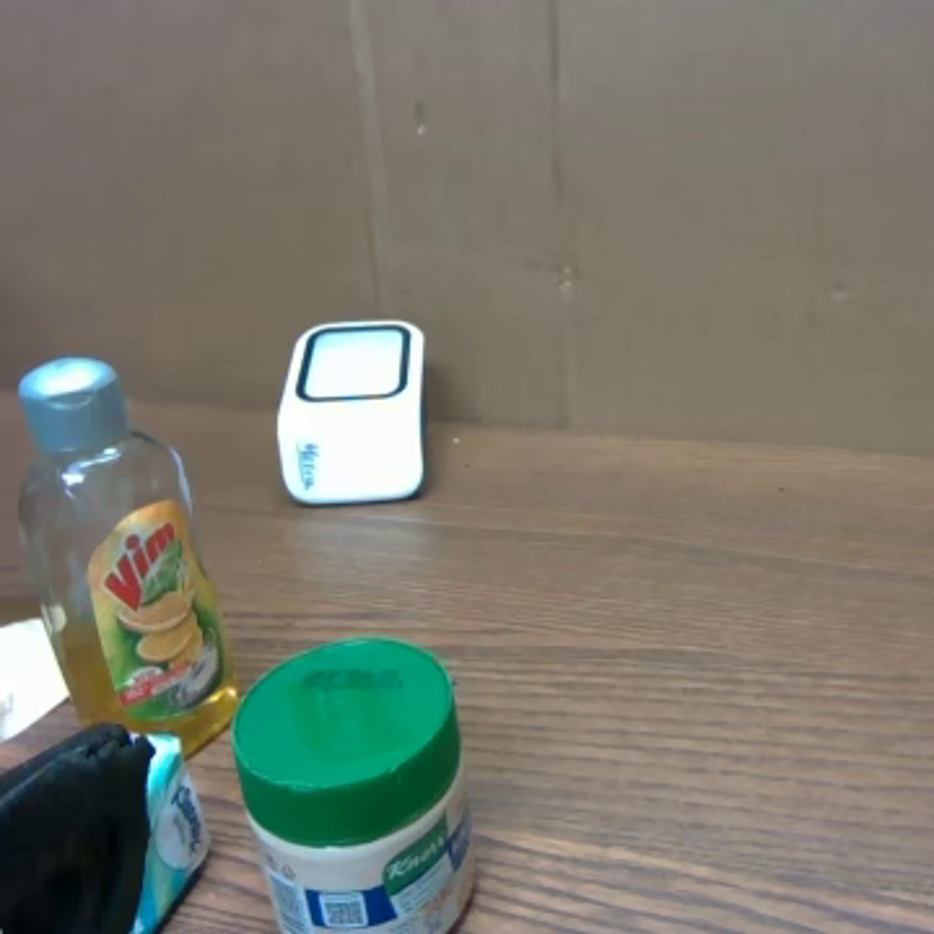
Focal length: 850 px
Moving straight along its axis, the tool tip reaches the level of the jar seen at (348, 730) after 12 cm.
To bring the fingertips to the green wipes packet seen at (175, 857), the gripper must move 14 cm left, 17 cm down and 13 cm forward.
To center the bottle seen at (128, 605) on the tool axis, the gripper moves 17 cm left and 11 cm down.
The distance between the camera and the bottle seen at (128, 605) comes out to 31 cm.
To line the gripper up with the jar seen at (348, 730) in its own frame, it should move 7 cm left and 10 cm down.
